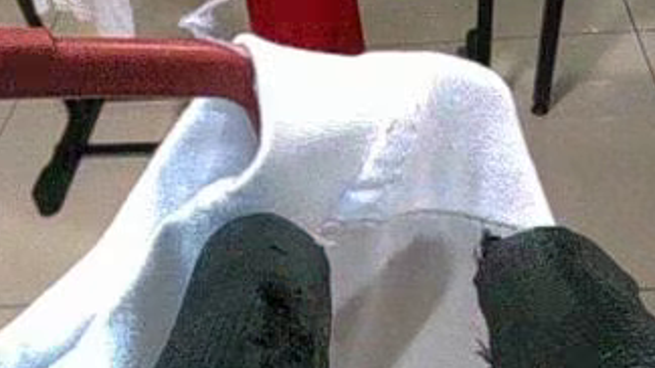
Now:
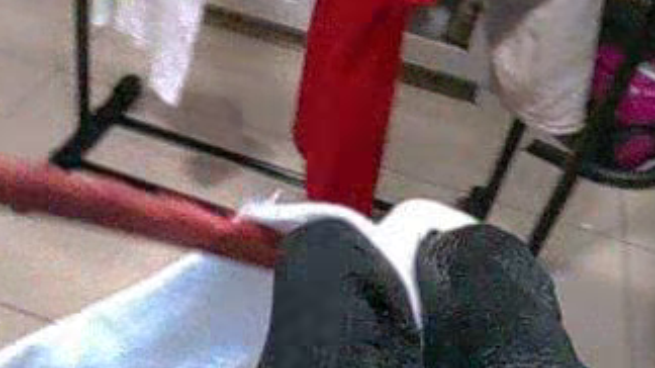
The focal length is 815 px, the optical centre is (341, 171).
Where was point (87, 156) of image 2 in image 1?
[89, 140]
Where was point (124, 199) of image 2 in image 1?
moved
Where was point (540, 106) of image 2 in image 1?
out of view
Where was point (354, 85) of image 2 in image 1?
out of view
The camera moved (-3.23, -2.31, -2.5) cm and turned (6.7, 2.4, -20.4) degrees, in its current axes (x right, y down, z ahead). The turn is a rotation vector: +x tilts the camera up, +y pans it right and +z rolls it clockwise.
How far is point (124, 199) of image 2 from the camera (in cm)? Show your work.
Match in image 1: it moved, so can't triangulate
Estimated depth ≈ 10.6 cm
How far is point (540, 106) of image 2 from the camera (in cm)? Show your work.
Match in image 1: out of view, so can't triangulate
Estimated depth ≈ 97.0 cm
